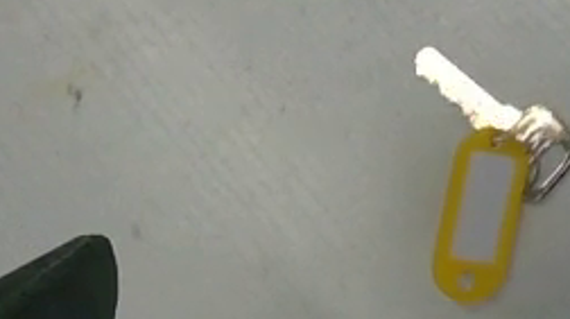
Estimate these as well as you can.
If the photo were flipped horizontally, which side would the long yellow tag at <471, 245> be on, right or left?

left

Sorting the long yellow tag at <471, 245> and the silver blade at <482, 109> by pixel row counted from the top, smallest first, which ends up first in the list: the silver blade or the long yellow tag at <471, 245>?

the silver blade

If the image were displayed upside down on a monitor, which of the silver blade or the long yellow tag at <471, 245> would a viewer see further up the screen?

the long yellow tag

In a list sorted by decreasing x-coordinate, would an object exactly at the image centre come before or after the silver blade?

after

